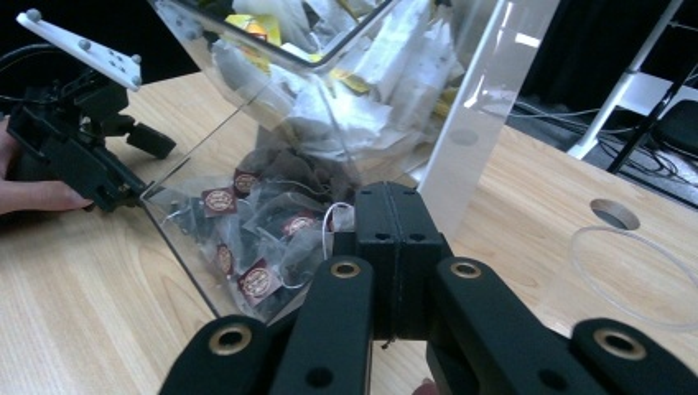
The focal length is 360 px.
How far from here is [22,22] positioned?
0.209 m

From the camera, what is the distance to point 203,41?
0.161 meters

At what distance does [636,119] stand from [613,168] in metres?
0.874

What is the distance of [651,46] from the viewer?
4.541 ft

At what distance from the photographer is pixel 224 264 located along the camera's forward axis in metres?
0.230

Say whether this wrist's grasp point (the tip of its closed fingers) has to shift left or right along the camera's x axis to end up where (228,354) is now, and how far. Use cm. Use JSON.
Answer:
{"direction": "left", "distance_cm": 2.7}

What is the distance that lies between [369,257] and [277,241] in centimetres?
13.2

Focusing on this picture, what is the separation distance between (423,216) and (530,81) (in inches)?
91.25

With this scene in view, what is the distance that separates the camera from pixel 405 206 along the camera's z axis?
4.07 inches

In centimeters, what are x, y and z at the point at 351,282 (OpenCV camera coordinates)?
(0.1, 1.6, 6.8)

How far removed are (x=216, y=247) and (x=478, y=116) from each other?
0.181m

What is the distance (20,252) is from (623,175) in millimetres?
1685

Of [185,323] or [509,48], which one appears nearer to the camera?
[509,48]

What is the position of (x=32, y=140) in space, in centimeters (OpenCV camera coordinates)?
(-22.4, -4.0, 25.2)

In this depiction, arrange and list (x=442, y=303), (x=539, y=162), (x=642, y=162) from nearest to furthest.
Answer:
1. (x=442, y=303)
2. (x=539, y=162)
3. (x=642, y=162)

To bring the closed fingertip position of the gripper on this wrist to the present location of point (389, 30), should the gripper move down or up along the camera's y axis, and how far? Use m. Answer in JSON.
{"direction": "up", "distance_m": 0.067}

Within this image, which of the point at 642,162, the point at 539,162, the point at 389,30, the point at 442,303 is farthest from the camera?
the point at 642,162

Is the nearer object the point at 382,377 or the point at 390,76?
the point at 390,76

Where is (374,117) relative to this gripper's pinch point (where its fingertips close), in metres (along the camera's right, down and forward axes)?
(0.002, -0.039, 0.035)

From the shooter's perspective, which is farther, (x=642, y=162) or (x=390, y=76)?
(x=642, y=162)

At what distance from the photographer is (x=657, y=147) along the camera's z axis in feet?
5.816

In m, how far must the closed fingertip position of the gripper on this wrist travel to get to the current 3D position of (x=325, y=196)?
0.110

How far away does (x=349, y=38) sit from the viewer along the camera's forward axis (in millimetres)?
98

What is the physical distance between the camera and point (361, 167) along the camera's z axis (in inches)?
6.23

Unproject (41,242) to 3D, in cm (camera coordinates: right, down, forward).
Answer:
(-24.6, 3.7, 28.5)

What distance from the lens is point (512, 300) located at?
0.063 meters

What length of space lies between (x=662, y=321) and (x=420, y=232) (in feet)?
1.077
